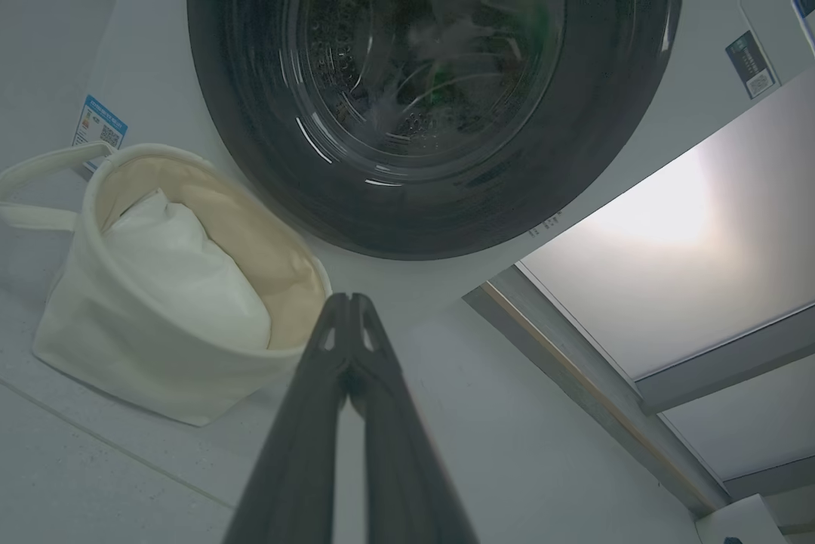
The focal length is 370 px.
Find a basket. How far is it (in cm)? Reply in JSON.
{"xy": [103, 332], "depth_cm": 36.7}
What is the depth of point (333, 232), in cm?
50.1
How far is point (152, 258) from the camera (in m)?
0.493
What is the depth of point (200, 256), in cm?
53.4
